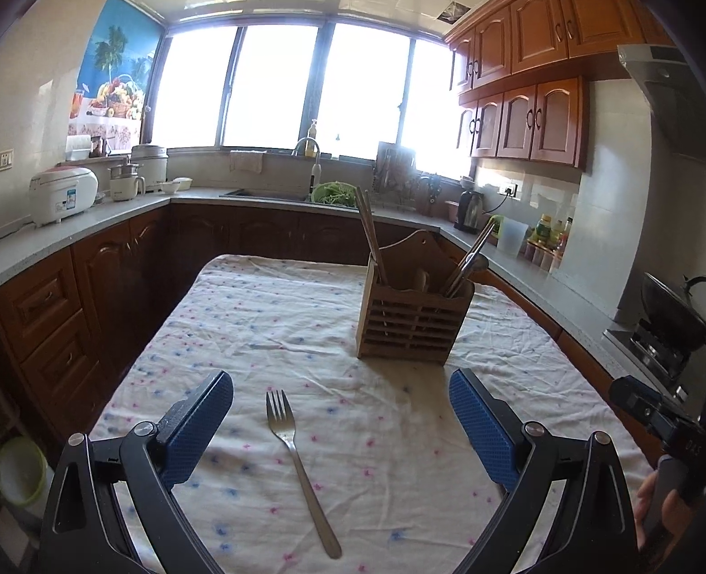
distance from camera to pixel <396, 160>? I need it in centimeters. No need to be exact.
158 centimeters from the camera.
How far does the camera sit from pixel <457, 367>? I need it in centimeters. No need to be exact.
41 centimeters, roughly.
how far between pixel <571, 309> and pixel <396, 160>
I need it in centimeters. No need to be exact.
Just about 132 centimeters.
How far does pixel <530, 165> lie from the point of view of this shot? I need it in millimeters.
About 1143 millimeters.
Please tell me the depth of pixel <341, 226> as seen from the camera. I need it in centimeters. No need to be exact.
I'd estimate 134 centimeters.
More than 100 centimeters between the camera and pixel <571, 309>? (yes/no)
No
